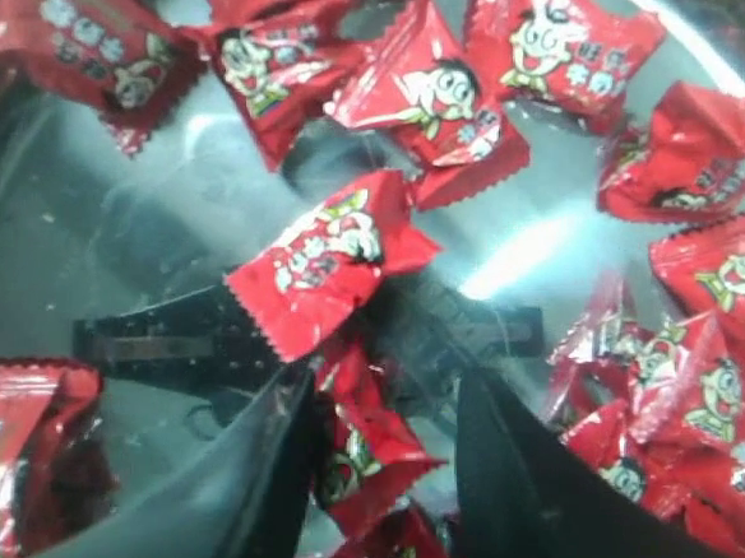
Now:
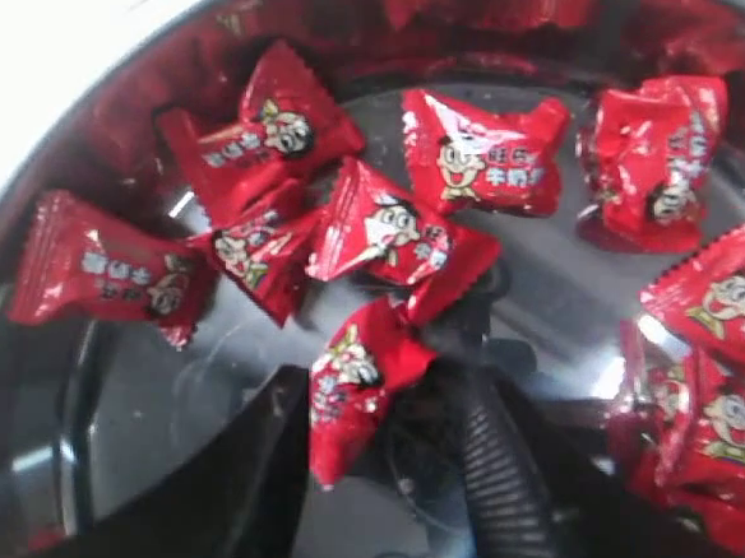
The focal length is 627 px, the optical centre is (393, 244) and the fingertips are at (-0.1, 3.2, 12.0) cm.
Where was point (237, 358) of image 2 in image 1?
[195, 189]
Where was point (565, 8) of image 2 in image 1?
out of view
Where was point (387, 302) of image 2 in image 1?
[401, 176]
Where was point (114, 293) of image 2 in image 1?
[73, 59]
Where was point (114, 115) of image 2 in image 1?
out of view
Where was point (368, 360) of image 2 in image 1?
[372, 233]
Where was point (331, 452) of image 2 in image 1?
[298, 323]
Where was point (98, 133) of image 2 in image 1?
out of view
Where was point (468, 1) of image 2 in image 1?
out of view
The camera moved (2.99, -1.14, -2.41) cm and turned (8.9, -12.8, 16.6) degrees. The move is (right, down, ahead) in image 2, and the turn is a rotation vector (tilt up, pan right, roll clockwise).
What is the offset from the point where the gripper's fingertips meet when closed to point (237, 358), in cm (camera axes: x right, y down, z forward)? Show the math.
Same point in image 1: (195, 189)
Lens distortion: small
Without the rotation = (195, 189) rotated by (-8.9, 12.8, -16.6) degrees = (346, 323)
Parallax in x = 346 - 237 = 109 px
Pixels from centre = 346 - 393 = -47 px
Depth = (focal length * move right - pixels from centre * move ahead) / parallax = (627 * 2.99 - (-47) * (-2.41)) / 109 = (1874.73 - 113.27) / 109 = 1761.46 / 109 = 16.2 cm
Right of the camera = (x - centre x) * depth / focal length = (237 - 393) * 16.2 / 627 = -4.0 cm
Down from the camera = (y - centre y) * depth / focal length = (358 - 244) * 16.2 / 627 = 2.9 cm
From the fingertips = (right, down, depth) - fingertips = (-4.0, 2.9, 16.2) - (-0.1, 3.2, 12.0) = (-3.9, -0.3, 4.2) cm
Between the fingers? no
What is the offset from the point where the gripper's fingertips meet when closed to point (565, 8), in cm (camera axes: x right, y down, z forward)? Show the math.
Same point in image 1: out of view, so can't triangulate
Depth ≈ 13.3 cm
Right of the camera = (x - centre x) * depth / focal length = (565 - 393) * 13.3 / 627 = 3.6 cm
Down from the camera = (y - centre y) * depth / focal length = (8 - 244) * 13.3 / 627 = -5.0 cm
From the fingertips = (right, down, depth) - fingertips = (3.6, -5.0, 13.3) - (-0.1, 3.2, 12.0) = (3.7, -8.2, 1.3) cm
Between the fingers? no
